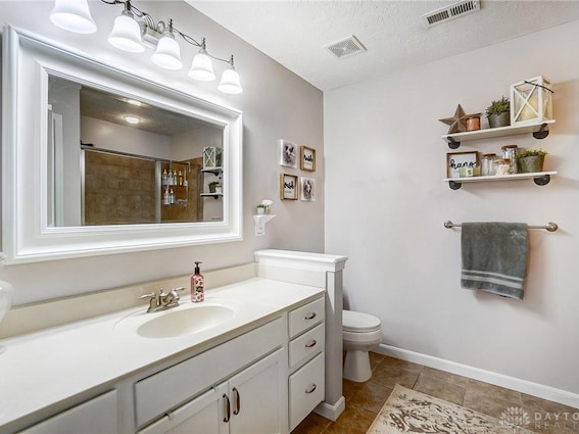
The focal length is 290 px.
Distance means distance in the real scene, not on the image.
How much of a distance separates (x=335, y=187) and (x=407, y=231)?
2.58ft

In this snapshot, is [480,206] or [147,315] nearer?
[147,315]

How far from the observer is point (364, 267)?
270 centimetres

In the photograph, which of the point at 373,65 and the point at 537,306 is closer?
the point at 537,306

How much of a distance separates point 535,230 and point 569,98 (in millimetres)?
855

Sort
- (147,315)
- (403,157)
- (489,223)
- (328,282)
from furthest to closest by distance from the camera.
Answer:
(403,157)
(489,223)
(328,282)
(147,315)

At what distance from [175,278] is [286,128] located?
1492 millimetres

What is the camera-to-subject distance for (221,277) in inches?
71.5

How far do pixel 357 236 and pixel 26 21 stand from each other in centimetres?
250

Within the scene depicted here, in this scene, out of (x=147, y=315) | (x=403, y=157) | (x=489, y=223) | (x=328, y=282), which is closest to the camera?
(x=147, y=315)

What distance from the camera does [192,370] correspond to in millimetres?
1026

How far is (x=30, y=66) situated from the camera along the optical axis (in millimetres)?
1132

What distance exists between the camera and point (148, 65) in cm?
151

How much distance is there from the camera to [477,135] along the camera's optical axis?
6.85ft

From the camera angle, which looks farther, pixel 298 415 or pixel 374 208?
pixel 374 208

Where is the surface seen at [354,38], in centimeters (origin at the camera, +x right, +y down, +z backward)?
(45, -124, -205)

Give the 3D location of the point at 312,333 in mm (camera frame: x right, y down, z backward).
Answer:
(130, 653, -1649)

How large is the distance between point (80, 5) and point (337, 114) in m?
2.15

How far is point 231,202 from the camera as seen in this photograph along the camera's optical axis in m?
1.96

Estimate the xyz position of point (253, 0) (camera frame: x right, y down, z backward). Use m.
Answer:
(-0.21, -1.25, -1.69)

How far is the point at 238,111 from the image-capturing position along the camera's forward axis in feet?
6.39

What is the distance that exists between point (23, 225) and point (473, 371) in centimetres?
287

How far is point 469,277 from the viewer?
2.14 m
